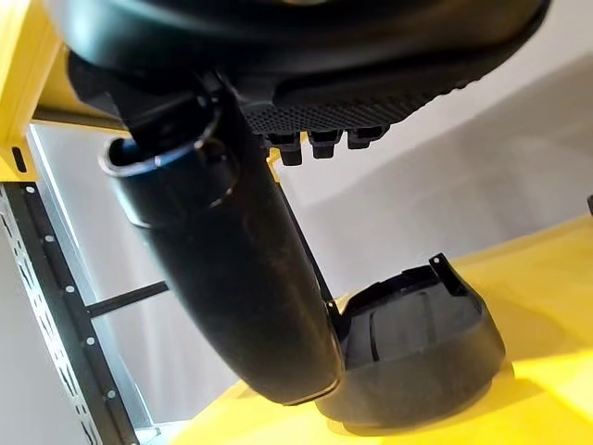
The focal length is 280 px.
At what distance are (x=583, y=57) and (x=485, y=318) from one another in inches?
27.44

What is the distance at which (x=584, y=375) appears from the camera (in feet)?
0.482

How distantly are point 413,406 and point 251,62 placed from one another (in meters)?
0.180

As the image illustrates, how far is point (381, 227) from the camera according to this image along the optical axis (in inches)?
32.62

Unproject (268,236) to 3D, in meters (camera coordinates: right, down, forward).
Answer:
(-0.006, 0.001, 0.059)

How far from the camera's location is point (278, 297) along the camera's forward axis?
0.064 m

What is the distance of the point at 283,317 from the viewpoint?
6.7 centimetres

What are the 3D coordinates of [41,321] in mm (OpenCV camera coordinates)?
(-319, 116, 351)

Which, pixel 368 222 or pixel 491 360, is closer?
pixel 491 360

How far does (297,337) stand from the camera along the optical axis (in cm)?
7.2

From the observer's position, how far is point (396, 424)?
159 mm

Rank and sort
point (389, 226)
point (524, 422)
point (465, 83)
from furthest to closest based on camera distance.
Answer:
1. point (389, 226)
2. point (524, 422)
3. point (465, 83)

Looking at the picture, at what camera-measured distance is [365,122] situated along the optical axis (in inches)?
2.98

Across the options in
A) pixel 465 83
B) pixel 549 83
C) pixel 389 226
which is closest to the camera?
pixel 465 83

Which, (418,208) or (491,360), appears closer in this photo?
(491,360)

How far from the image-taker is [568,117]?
0.569 m

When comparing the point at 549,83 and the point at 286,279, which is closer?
the point at 286,279

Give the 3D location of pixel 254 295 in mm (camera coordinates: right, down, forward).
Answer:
(-9, 14, 62)

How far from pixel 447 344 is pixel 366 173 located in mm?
716

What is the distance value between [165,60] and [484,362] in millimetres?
200

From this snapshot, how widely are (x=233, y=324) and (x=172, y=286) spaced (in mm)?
16

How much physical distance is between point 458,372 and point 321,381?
0.112m

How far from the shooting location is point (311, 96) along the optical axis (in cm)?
5.8
